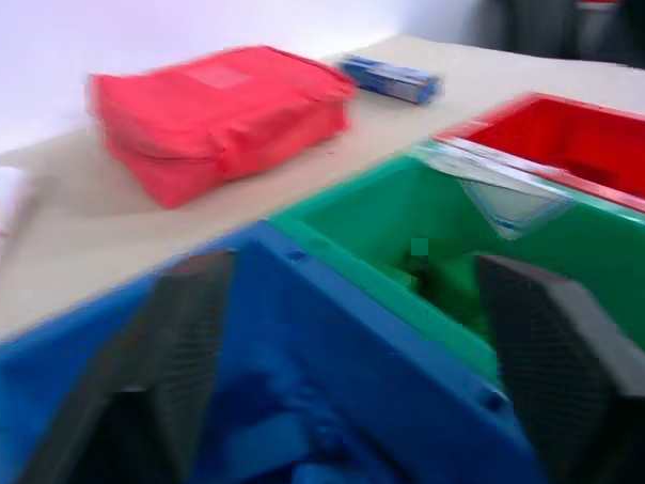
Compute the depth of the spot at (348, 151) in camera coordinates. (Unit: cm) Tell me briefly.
The spot at (348, 151) has a depth from the camera of 43.4 cm.
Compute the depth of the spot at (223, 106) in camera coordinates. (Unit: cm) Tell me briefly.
The spot at (223, 106) has a depth from the camera of 39.7 cm.
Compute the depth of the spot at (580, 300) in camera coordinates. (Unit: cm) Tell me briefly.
The spot at (580, 300) has a depth from the camera of 7.1 cm.
